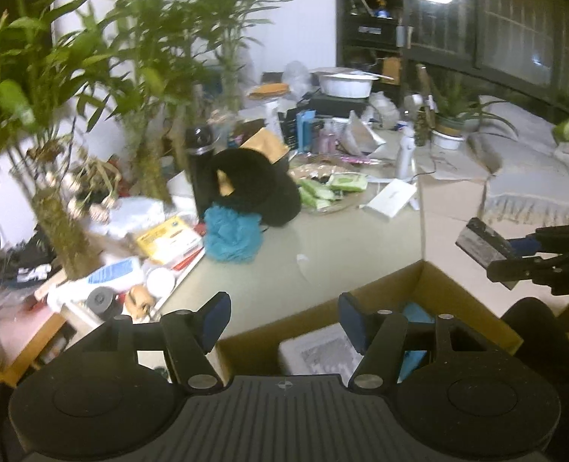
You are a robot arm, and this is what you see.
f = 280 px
Say whether the white pack @ [317, 354] sits closer to the lens than the teal bath pouf @ [231, 234] does.
Options: Yes | No
Yes
Say whether the pale table @ [325, 247] sits closer to the lens than the open cardboard box @ [400, 281] does.
Options: Yes | No
No
Say whether the black flask @ [200, 164] sits closer to the lens than the white flat box @ [391, 198] does.
Options: Yes | No
Yes
Say whether the spot at pixel [514, 175] sits closer to the lens than the spot at pixel [196, 288] does.
Options: Yes | No
No
Say whether the spot at pixel [294, 133] sits closer to the lens than the spot at pixel [233, 201] does.
Options: No | Yes
No
Say whether the spot at pixel [449, 26] sits closer to the lens than the spot at pixel [87, 273] does.
Options: No | Yes
No
